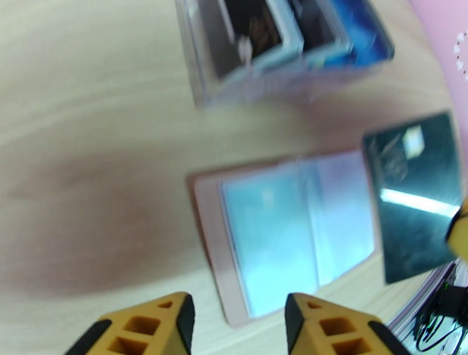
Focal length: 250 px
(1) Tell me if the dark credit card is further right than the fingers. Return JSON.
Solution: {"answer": true}
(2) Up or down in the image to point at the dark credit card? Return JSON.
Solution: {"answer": "up"}
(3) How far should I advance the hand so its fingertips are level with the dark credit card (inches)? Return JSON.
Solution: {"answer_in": 0.9}
